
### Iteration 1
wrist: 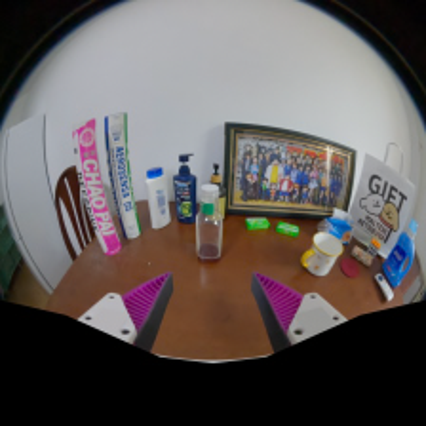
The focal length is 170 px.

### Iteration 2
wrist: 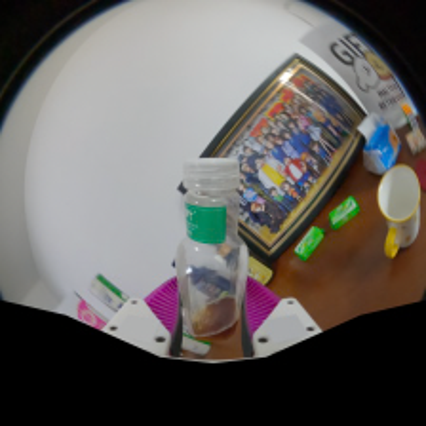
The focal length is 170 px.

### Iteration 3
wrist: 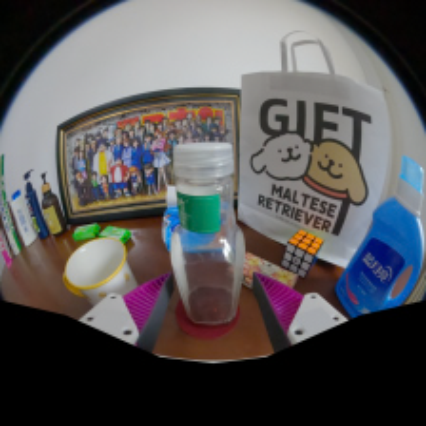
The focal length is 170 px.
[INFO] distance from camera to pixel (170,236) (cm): 28.2
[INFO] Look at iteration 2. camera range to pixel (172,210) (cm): 53.5
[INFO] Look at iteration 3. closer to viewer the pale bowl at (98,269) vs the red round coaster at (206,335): red round coaster
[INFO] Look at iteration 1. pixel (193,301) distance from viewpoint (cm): 32.1
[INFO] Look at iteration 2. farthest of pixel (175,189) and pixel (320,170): pixel (175,189)
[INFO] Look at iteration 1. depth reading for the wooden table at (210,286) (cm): 36.0
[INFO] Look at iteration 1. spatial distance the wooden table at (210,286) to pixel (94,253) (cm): 37.3
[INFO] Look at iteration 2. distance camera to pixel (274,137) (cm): 38.0
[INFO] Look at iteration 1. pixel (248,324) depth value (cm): 27.2
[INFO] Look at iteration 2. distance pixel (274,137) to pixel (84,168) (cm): 70.2
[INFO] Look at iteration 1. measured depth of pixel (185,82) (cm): 48.7
